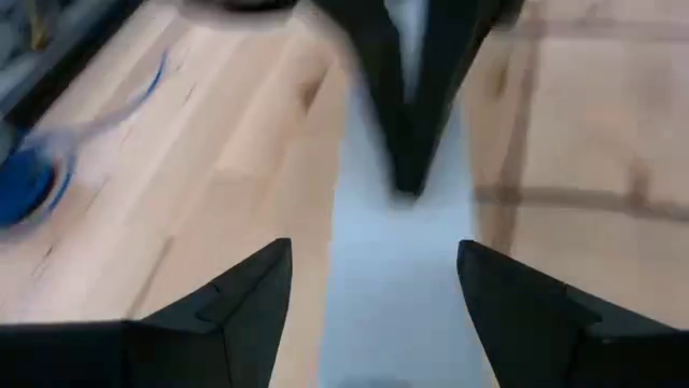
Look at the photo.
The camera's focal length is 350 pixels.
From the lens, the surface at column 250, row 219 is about 20.0cm away.
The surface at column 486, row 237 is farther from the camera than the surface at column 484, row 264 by 7.7cm.
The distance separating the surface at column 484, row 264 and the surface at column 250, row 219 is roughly 14.3cm.
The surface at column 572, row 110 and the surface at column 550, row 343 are 16.9cm apart.
